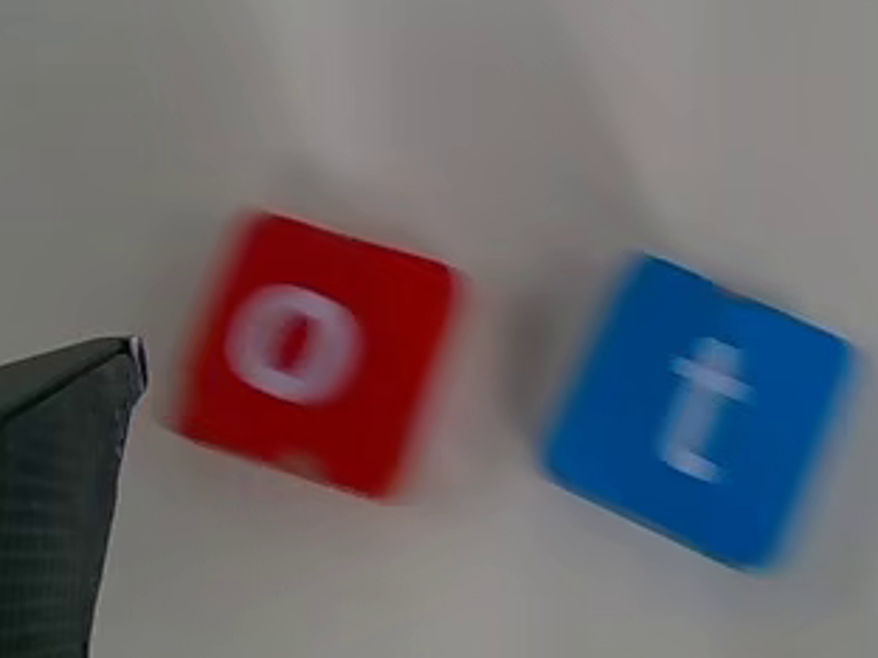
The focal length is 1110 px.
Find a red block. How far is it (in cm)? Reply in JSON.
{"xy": [322, 336], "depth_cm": 14.1}
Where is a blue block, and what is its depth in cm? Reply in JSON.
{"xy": [696, 414], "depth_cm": 13.7}
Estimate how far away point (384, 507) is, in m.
0.149
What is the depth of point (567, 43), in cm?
17.2
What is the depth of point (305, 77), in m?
0.173
